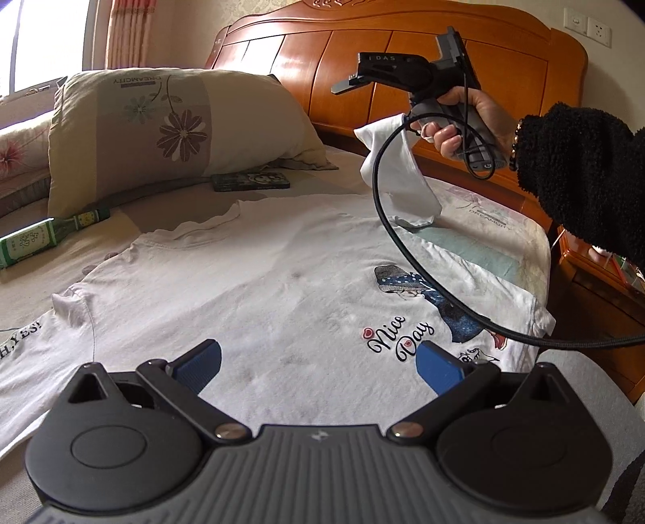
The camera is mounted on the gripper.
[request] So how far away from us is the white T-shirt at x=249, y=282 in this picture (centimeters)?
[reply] 32.7 centimeters
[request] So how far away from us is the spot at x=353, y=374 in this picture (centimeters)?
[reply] 24.6 centimeters
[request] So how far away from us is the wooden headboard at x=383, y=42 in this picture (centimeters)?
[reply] 77.8 centimeters
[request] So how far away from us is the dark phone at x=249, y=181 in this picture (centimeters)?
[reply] 58.9 centimeters
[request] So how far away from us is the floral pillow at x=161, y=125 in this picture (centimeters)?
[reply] 46.8 centimeters
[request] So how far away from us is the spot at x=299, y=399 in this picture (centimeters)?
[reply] 21.9 centimeters
